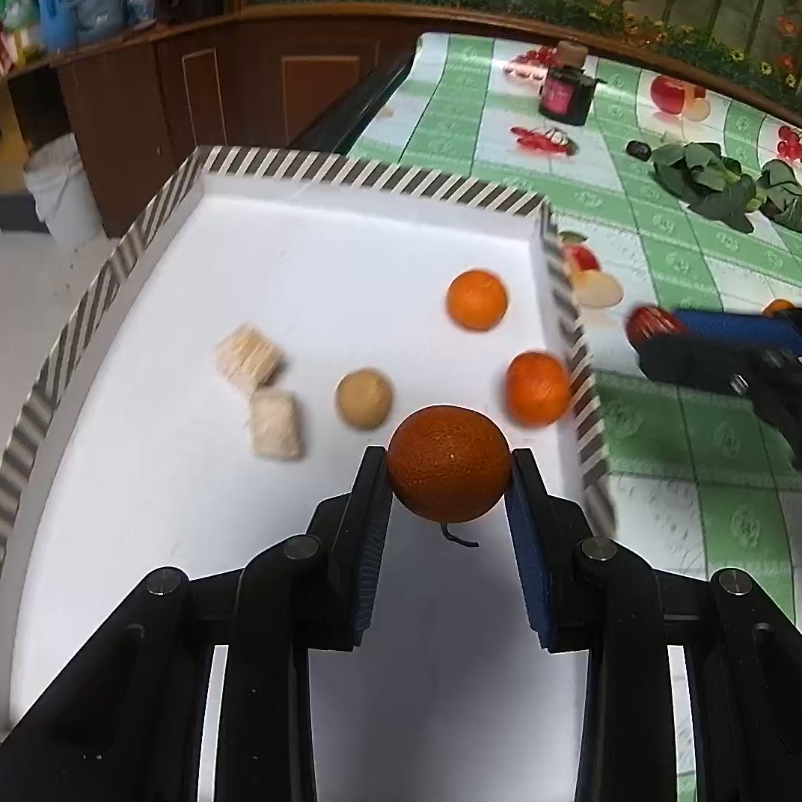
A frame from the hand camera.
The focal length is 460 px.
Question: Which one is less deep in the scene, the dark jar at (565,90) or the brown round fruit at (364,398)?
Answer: brown round fruit

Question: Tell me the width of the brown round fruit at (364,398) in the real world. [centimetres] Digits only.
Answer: 2.4

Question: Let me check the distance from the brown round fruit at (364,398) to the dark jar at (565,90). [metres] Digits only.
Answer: 0.418

